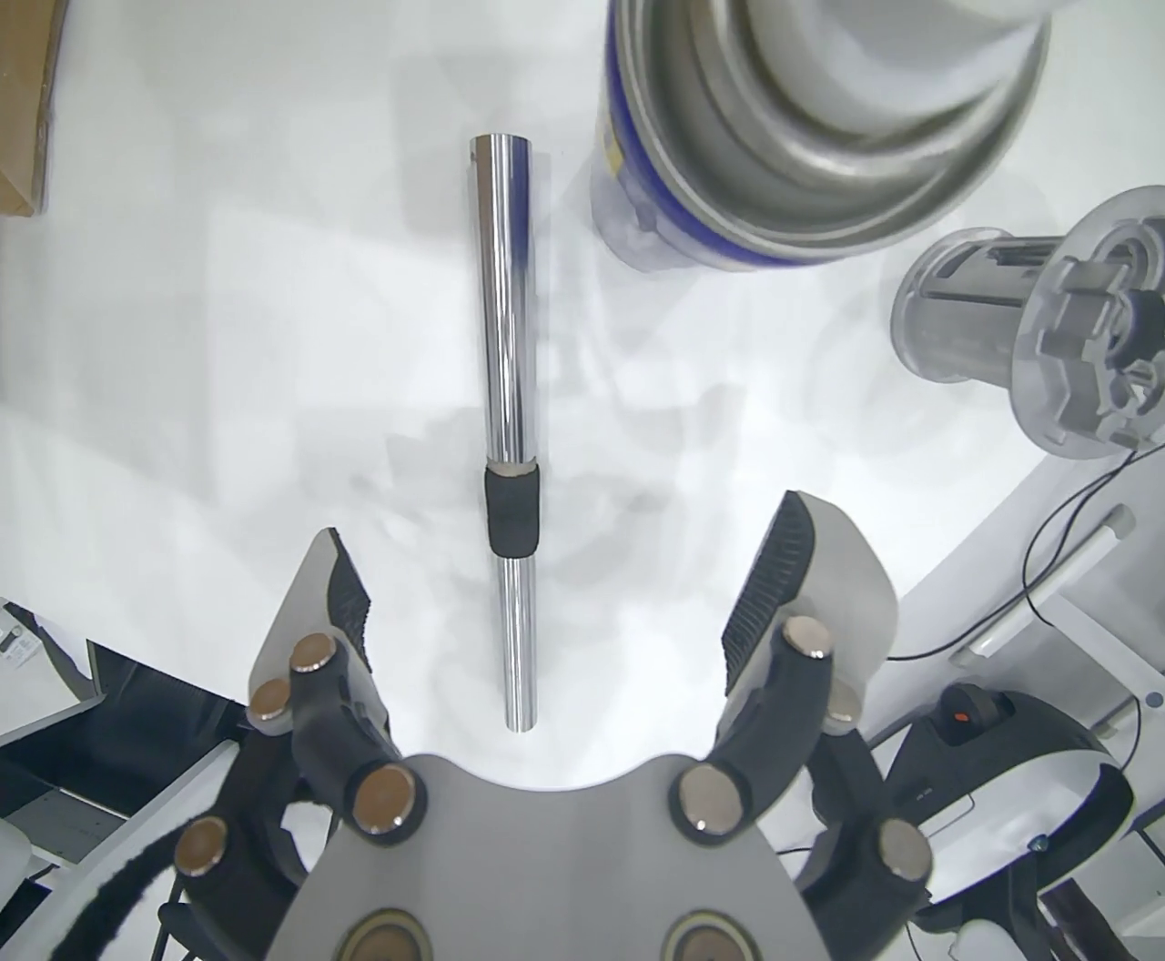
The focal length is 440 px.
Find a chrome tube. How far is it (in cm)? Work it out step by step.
Location: (508, 362)
Opposite edges: (486, 433), (537, 432)
Size in pixels = √((537 - 486)² + (433 - 432)²) = 51 px
True size ≈ 1.7 cm
Distance = focal length × true size / size in pixels = 440 × 1.7 / 51 = 14.7 cm
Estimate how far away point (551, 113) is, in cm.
11.3
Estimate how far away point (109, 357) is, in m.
0.15
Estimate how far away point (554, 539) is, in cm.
17.5
